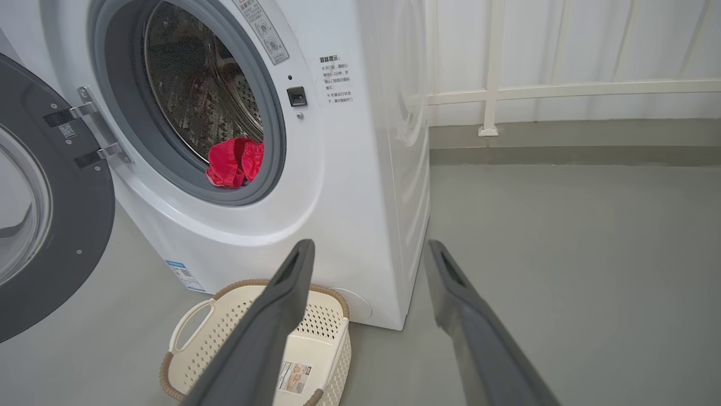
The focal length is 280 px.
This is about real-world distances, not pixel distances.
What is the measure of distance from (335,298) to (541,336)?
36.7cm

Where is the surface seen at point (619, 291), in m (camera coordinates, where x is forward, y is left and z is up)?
(0.514, -0.501, -0.170)

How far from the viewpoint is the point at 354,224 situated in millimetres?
389

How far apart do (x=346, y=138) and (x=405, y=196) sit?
0.620 ft

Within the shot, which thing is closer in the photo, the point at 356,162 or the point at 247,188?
the point at 356,162

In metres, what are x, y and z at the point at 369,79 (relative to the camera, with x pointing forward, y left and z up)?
(0.280, -0.011, 0.125)

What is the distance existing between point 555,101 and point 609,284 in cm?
75.4

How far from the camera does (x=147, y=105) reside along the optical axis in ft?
1.55

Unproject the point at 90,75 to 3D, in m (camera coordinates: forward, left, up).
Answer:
(0.408, 0.415, 0.197)

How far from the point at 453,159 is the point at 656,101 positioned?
0.71 meters

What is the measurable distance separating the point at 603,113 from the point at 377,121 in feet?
3.65

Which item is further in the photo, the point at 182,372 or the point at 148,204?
the point at 148,204

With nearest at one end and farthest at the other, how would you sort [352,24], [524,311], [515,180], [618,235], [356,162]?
[352,24], [356,162], [524,311], [618,235], [515,180]

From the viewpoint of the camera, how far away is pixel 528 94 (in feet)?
3.06

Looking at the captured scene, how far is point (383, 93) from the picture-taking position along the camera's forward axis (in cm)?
32.0

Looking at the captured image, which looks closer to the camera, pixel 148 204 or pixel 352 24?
pixel 352 24

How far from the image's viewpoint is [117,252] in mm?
986

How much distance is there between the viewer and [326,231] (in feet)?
1.36

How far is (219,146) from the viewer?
1.728ft

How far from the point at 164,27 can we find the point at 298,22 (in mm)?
348

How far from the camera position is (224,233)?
529mm

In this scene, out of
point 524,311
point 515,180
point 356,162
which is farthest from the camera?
point 515,180

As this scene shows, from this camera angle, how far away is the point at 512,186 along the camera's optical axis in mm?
858
